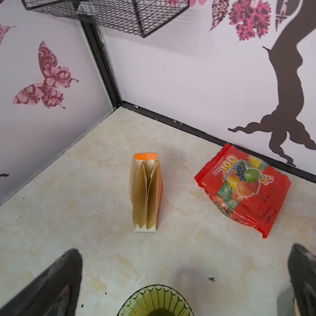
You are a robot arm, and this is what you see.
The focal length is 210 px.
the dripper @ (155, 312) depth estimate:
0.31 m
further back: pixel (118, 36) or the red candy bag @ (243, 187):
pixel (118, 36)
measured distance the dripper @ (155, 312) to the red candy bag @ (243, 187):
0.27 m
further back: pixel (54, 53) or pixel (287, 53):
pixel (54, 53)
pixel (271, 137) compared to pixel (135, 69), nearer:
pixel (271, 137)
